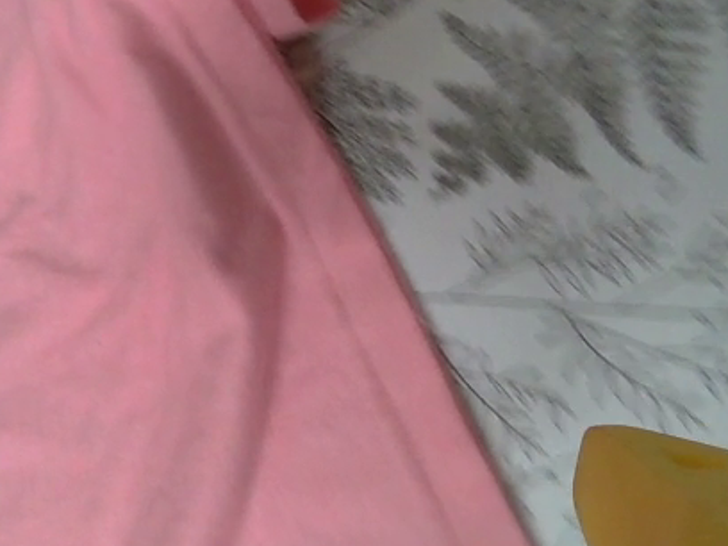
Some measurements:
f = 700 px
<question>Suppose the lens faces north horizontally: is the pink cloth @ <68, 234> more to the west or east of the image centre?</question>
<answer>west</answer>
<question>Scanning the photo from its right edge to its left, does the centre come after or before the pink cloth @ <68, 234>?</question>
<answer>before</answer>
